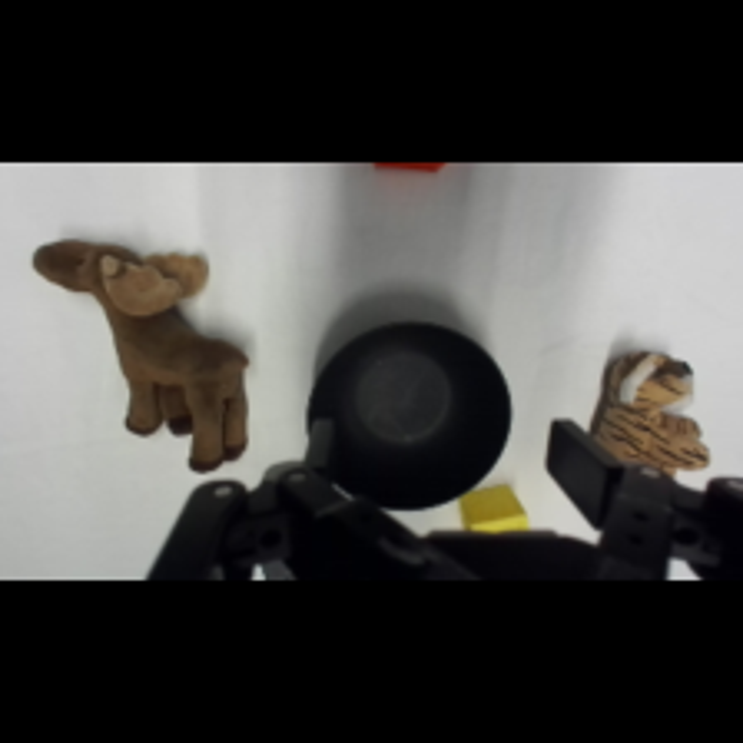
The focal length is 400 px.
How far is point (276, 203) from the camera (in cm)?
35.1
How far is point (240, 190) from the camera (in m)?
0.347
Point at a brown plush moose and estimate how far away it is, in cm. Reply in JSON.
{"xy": [164, 346], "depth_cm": 33.5}
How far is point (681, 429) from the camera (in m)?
0.361
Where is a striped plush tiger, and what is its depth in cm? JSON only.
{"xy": [651, 416], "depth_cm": 36.5}
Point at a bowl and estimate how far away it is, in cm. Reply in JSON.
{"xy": [409, 412], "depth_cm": 40.4}
